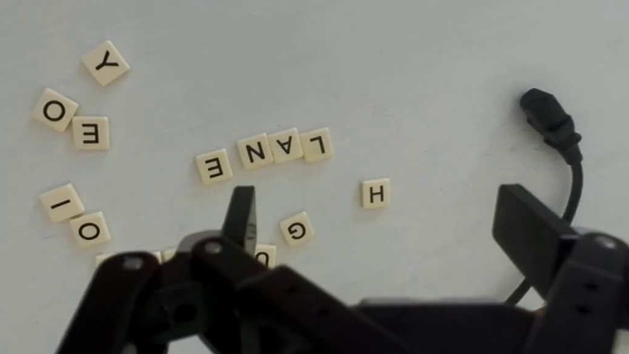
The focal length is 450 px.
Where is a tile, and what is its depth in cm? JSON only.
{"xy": [56, 107], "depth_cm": 24.5}
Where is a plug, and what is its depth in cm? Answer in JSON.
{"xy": [550, 120], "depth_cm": 28.2}
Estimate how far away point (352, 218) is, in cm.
29.8
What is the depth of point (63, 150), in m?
0.254
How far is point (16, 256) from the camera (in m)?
0.263
